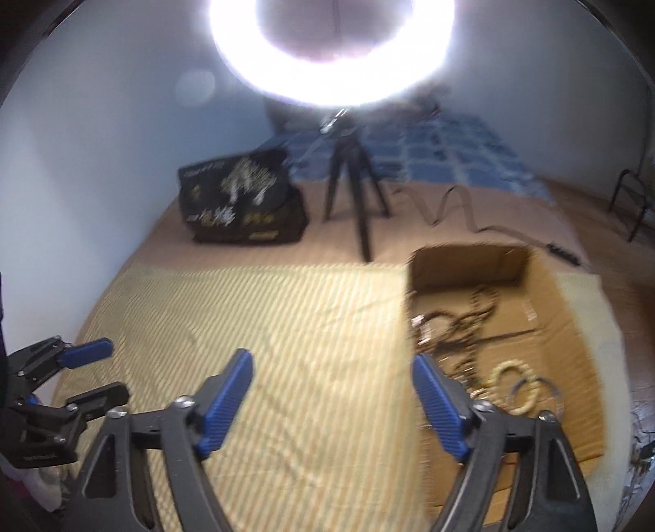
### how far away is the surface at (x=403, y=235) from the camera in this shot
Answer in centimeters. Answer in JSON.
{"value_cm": 37}

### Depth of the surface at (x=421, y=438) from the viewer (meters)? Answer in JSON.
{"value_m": 0.18}

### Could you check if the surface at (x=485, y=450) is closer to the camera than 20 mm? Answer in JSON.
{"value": false}

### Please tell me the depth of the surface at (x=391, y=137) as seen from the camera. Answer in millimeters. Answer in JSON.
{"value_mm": 752}

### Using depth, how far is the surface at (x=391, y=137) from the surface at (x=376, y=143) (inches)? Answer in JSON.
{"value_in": 4}

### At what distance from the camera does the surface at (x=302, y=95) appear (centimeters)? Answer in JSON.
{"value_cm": 23}

